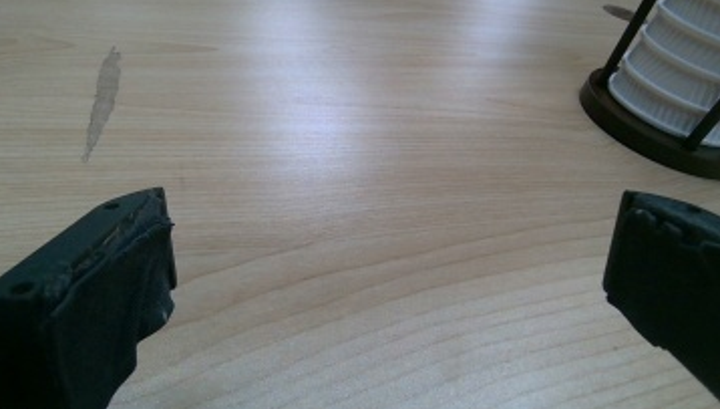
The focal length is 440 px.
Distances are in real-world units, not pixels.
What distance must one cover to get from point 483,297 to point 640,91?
0.182 metres

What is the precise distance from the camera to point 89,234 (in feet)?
0.214

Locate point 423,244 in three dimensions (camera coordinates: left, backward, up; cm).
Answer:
(-2.4, -16.8, -1.5)

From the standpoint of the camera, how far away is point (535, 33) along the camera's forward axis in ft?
1.203

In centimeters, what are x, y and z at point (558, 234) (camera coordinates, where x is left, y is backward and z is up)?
(-8.3, -18.7, -1.3)

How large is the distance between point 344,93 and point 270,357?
6.05 inches

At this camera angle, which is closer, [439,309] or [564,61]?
[439,309]

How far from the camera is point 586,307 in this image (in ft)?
0.531

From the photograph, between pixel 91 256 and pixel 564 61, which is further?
pixel 564 61

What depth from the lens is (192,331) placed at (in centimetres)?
12.5

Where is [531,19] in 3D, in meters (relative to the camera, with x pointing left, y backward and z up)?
(-0.154, -0.394, 0.167)

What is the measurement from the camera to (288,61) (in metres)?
0.251

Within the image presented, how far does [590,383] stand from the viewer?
0.139 meters

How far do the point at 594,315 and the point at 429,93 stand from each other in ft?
0.484

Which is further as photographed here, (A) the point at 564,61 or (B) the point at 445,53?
(A) the point at 564,61

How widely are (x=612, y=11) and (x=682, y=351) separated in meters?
0.497

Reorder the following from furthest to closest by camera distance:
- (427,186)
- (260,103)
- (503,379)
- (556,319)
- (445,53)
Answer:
1. (445,53)
2. (260,103)
3. (427,186)
4. (556,319)
5. (503,379)

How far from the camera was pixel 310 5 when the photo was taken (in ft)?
1.048

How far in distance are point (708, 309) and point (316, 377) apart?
9.1 centimetres

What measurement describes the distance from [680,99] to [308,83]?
0.657 feet

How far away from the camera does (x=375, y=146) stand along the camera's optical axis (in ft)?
0.681

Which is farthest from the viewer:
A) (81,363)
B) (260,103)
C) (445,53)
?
(445,53)

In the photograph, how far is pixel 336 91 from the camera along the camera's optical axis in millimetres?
237
